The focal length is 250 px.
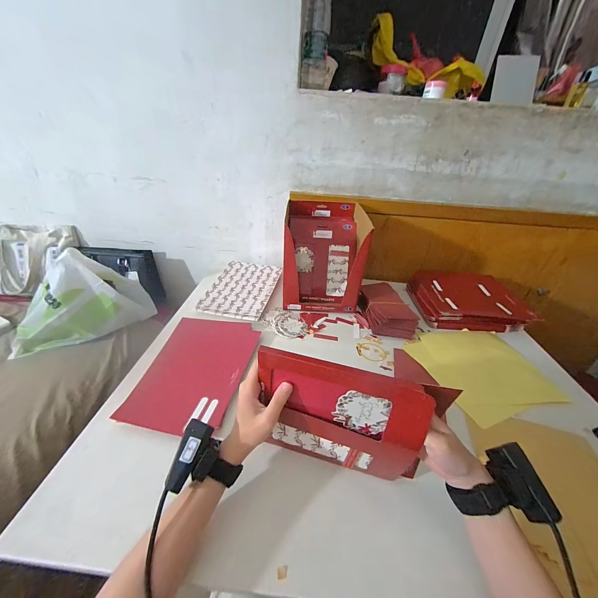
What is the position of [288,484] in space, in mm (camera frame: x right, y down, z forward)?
(-15, 267, 362)

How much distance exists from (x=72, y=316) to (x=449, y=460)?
869mm

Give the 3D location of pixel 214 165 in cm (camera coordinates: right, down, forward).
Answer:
(-25.2, -39.8, 74.8)

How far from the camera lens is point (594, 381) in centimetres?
103.8

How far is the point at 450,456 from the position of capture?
26.6cm

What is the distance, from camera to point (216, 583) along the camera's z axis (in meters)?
0.27

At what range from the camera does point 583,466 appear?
38.5cm

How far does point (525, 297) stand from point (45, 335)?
4.974ft

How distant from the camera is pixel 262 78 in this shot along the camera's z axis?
631 millimetres

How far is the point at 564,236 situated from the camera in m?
0.77

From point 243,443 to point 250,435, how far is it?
0.02 meters

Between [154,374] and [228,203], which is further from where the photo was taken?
[228,203]

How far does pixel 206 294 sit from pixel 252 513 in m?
0.51

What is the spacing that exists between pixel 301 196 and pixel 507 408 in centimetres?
70.5

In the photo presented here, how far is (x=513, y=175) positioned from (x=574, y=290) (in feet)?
2.15

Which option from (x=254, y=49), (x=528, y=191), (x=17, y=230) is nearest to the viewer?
(x=254, y=49)

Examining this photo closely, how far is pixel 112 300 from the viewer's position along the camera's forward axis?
69.0cm

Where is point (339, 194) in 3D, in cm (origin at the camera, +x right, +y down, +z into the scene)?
(12.1, -31.6, 75.9)

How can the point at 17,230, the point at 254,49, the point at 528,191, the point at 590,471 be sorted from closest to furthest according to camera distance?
the point at 590,471, the point at 254,49, the point at 528,191, the point at 17,230

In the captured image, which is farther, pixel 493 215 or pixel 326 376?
pixel 493 215

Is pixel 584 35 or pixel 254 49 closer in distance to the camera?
pixel 254 49

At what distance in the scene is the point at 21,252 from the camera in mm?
858

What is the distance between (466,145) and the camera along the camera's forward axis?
0.68 meters
